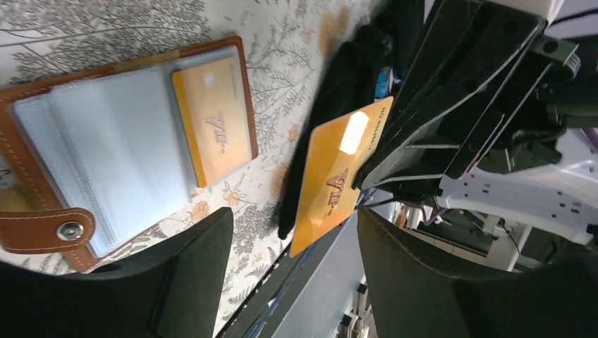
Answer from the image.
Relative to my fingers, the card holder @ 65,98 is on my left.
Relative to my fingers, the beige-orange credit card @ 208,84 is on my left.
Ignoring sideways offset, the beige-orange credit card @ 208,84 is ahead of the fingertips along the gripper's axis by 93 mm.
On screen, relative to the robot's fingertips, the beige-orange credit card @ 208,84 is higher.
